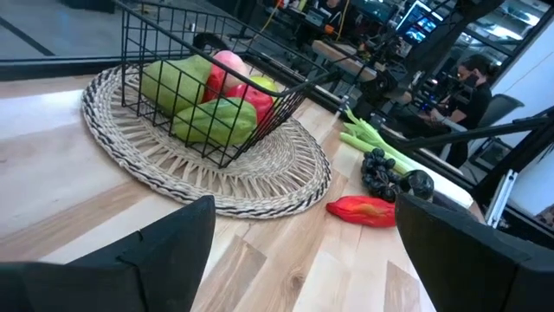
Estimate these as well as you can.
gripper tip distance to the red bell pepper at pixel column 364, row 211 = 296 mm.
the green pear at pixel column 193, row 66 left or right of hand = Left.
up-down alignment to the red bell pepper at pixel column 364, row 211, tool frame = Down: 142 mm.
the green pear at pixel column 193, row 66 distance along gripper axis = 287 mm.
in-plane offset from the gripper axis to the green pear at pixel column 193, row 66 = Left: 124 mm; up: 44 mm.
